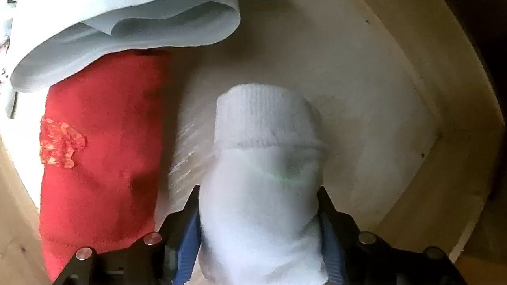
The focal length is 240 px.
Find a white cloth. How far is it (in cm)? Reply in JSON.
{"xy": [258, 204], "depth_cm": 8.4}
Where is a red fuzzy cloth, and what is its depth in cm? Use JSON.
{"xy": [101, 124], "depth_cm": 8.8}
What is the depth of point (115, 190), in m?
0.092
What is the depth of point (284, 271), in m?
0.083
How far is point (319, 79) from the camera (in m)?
0.149
